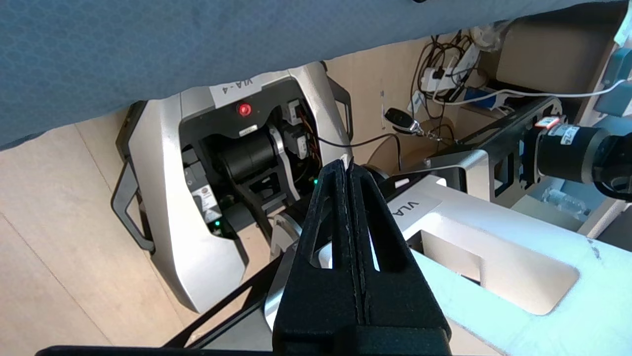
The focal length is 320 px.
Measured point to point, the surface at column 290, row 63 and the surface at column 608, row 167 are 447 mm apart.
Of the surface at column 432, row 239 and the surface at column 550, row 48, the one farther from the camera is the surface at column 550, row 48.
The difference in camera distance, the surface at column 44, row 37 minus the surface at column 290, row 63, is -132 mm.
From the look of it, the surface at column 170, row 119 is 554 mm from the camera.
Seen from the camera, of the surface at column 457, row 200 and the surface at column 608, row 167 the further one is the surface at column 608, row 167.
